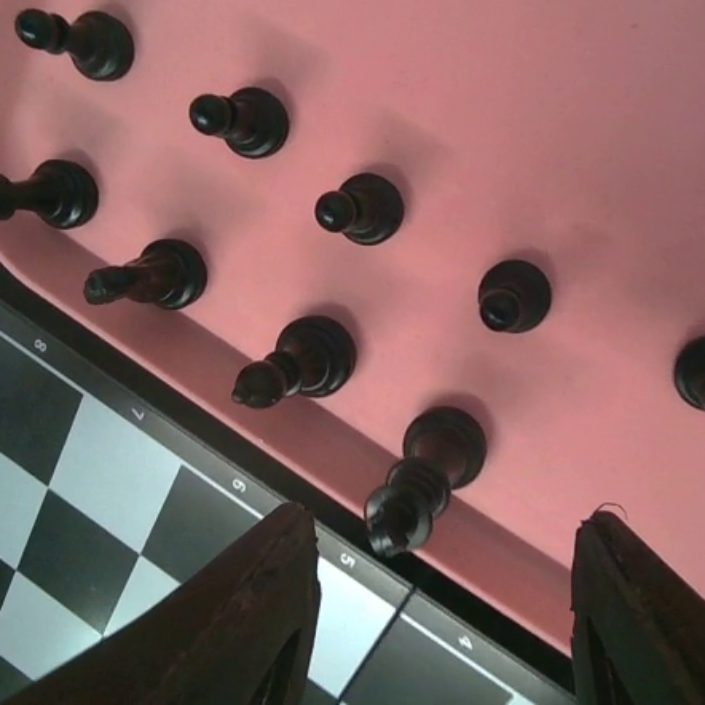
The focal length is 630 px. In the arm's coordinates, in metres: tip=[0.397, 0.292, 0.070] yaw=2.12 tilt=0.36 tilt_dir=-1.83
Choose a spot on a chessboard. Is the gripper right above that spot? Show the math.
Chessboard: pixel (80, 504)
Going straight down, the gripper lands at: (508, 429)
Error right in the image ~ -0.112 m
Error up in the image ~ -0.029 m
Image right, in the arm's axes = (cos(yaw), sin(yaw)) = (cos(2.12), sin(2.12)) = (-0.522, 0.853)
Image up, in the arm's axes = (-sin(yaw), cos(yaw)) = (-0.853, -0.522)
Move = error right * image right + error up * image up = -0.112 * (-0.522, 0.853) + (-0.029) * (-0.853, -0.522) = (0.083, -0.080) m
Target = tip + move = (0.397, 0.292) + (0.083, -0.080) = (0.480, 0.212) m
Length of the move = sqrt(0.083**2 + (-0.080)**2) = 0.115 m
Lined up (within 0.02 m)? 0.115 >= 0.02, so no
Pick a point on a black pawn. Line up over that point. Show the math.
Black pawn: pixel (98, 42)
Going straight down, the gripper lands at: (508, 429)
Error right in the image ~ -0.096 m
Error up in the image ~ 0.087 m
Image right, in the arm's axes = (cos(yaw), sin(yaw)) = (cos(2.12), sin(2.12)) = (-0.522, 0.853)
Image up, in the arm's axes = (-sin(yaw), cos(yaw)) = (-0.853, -0.522)
Move = error right * image right + error up * image up = -0.096 * (-0.522, 0.853) + 0.087 * (-0.853, -0.522) = (-0.024, -0.127) m
Target = tip + move = (0.397, 0.292) + (-0.024, -0.127) = (0.373, 0.165) m
Length of the move = sqrt((-0.024)**2 + (-0.127)**2) = 0.129 m
Lined up to begin with (within 0.02 m)? 0.129 >= 0.02, so no
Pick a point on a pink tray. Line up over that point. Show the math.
Pink tray: pixel (701, 126)
Going straight down, the gripper lands at: (508, 429)
Error right in the image ~ 0.037 m
Error up in the image ~ 0.066 m
Image right, in the arm's axes = (cos(yaw), sin(yaw)) = (cos(2.12), sin(2.12)) = (-0.522, 0.853)
Image up, in the arm's axes = (-sin(yaw), cos(yaw)) = (-0.853, -0.522)
Move = error right * image right + error up * image up = 0.037 * (-0.522, 0.853) + 0.066 * (-0.853, -0.522) = (-0.076, -0.003) m
Target = tip + move = (0.397, 0.292) + (-0.076, -0.003) = (0.321, 0.289) m
Length of the move = sqrt((-0.076)**2 + (-0.003)**2) = 0.076 m
Lined up to begin with (within 0.02 m)? 0.076 >= 0.02, so no
